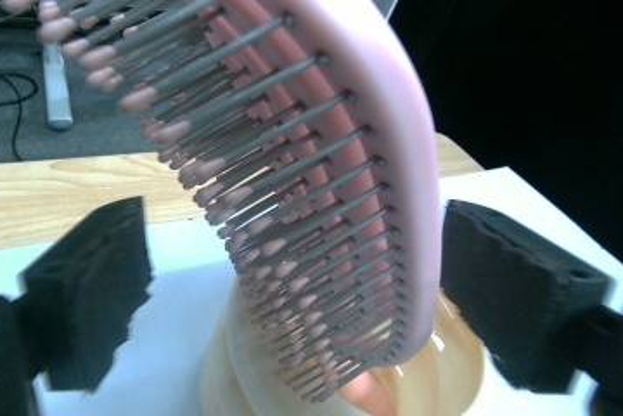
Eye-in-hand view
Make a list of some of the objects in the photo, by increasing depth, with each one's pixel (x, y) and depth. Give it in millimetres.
- beige cup: [445, 377], 129 mm
- white power strip: [59, 117], 1184 mm

